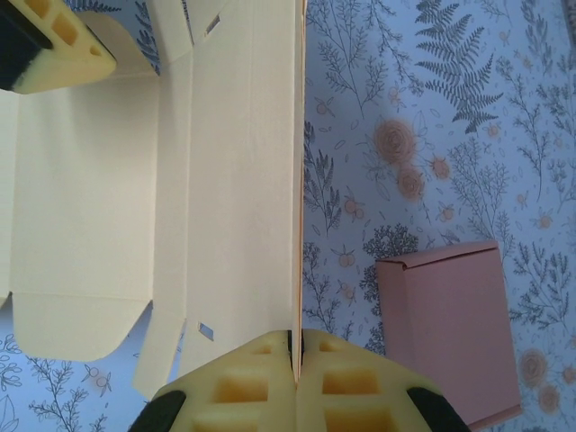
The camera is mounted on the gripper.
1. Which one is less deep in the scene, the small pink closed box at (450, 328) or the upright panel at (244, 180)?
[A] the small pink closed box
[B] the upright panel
[B] the upright panel
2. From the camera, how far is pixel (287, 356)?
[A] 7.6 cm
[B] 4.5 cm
[A] 7.6 cm
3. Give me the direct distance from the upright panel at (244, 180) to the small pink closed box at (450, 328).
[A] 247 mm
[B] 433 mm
[A] 247 mm
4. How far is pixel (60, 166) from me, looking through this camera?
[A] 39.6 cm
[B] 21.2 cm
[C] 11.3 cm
[B] 21.2 cm
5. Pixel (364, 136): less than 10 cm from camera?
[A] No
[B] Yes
[A] No
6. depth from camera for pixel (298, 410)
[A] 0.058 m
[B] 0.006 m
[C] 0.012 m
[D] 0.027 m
[A] 0.058 m
